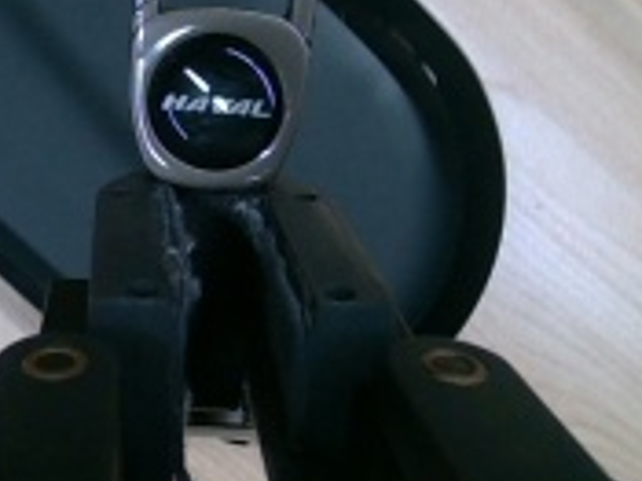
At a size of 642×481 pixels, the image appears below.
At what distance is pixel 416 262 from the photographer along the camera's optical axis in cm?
29.8

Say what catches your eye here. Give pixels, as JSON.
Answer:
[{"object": "keychain", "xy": [225, 93]}]

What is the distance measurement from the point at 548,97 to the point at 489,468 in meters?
0.264

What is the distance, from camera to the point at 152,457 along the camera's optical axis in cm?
7.9

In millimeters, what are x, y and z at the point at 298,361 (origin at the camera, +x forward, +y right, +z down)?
(80, -3, 12)

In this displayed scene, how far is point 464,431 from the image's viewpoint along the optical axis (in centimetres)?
6.9

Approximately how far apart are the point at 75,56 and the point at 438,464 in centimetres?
23.4

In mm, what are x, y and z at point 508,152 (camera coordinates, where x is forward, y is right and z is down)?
(308, 65, -32)

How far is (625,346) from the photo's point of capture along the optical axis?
32.1cm

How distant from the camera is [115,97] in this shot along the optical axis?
27.0 cm

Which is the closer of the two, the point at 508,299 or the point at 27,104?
the point at 27,104

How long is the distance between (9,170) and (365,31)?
0.134 m

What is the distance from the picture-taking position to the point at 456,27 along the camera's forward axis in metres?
0.302

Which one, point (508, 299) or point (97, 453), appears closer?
point (97, 453)

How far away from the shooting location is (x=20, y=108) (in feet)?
0.860

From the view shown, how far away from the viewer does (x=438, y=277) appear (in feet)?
0.978

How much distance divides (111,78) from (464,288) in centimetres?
13.8
